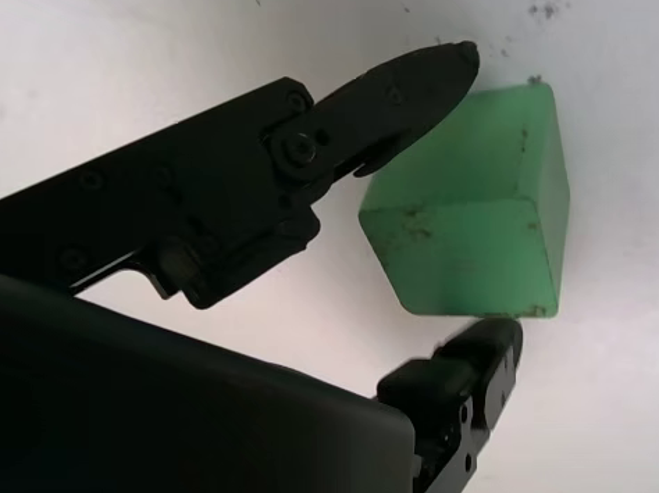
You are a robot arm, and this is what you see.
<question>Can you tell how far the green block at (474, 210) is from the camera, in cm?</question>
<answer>Around 13.6 cm.</answer>
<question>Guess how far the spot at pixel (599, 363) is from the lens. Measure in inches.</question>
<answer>Around 10.0 in.</answer>
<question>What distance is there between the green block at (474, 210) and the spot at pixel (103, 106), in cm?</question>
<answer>Around 16.7 cm.</answer>
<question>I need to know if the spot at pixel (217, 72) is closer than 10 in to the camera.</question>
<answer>Yes.</answer>
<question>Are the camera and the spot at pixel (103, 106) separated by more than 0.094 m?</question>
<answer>Yes.</answer>
